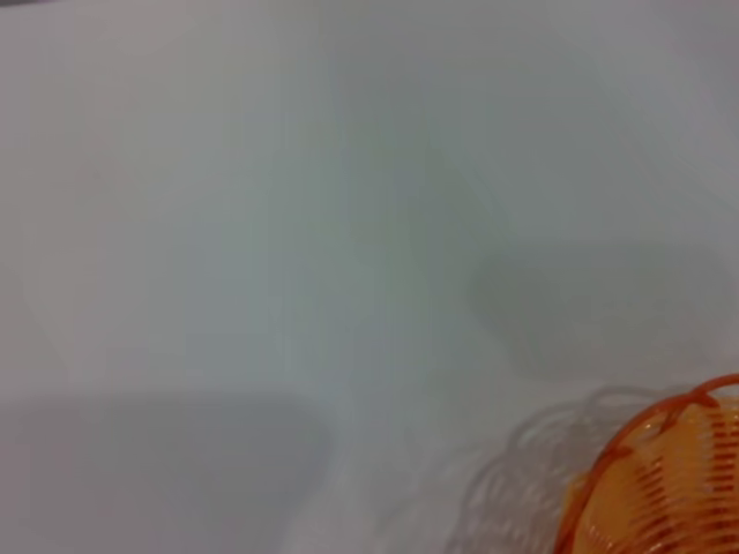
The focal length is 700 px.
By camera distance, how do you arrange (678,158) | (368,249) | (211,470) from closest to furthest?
(211,470), (368,249), (678,158)

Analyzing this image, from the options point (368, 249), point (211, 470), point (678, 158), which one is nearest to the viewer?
point (211, 470)

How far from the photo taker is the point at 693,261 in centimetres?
28.4

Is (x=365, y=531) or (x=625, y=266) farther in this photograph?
(x=625, y=266)

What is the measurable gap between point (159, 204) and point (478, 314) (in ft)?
0.387

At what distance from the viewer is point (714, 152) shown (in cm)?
31.7

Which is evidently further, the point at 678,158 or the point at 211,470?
the point at 678,158

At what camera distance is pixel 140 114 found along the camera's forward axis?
259 millimetres

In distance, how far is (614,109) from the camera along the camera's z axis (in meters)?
0.315

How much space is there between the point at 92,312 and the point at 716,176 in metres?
0.261

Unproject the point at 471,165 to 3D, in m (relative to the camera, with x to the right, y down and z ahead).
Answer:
(0.044, -0.046, 0.282)

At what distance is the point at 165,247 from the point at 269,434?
0.238ft

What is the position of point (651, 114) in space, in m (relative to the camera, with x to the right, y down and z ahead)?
(0.130, -0.074, 0.319)

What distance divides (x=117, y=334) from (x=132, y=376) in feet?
0.049

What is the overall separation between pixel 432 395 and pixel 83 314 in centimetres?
11.4

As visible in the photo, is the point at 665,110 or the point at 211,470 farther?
the point at 665,110

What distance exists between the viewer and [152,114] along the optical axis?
0.852 ft

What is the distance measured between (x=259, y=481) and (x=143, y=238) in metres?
0.090

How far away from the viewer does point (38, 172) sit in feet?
0.783

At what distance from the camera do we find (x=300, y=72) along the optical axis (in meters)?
0.284

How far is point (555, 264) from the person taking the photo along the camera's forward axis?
0.880 feet

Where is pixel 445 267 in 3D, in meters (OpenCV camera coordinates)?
(0.030, -0.005, 0.257)

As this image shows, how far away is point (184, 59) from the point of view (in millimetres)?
275
